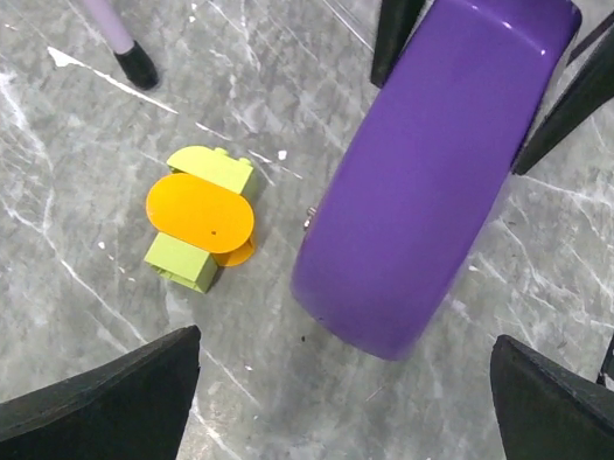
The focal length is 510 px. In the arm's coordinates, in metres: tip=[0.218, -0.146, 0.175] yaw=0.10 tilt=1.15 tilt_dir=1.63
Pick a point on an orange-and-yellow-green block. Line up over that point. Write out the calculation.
Orange-and-yellow-green block: pixel (199, 209)
Where the gripper would land: (328, 380)
Error right in the image ≈ -0.079 m
Error up in the image ≈ 0.093 m
Image right, in the arm's axes = (cos(yaw), sin(yaw)) = (cos(0.10), sin(0.10)) = (0.995, 0.100)
Image up, in the arm's axes = (-sin(yaw), cos(yaw)) = (-0.100, 0.995)
Move = error right × image right + error up × image up = -0.079 × (0.995, 0.100) + 0.093 × (-0.100, 0.995) = (-0.088, 0.085) m
Goal = tip + move = (0.218, -0.146) + (-0.088, 0.085) = (0.130, -0.061) m
Distance to move = √((-0.088)² + 0.085²) = 0.122 m
Lined up to begin with (within 0.02 m)? 0.122 ≥ 0.02, so no
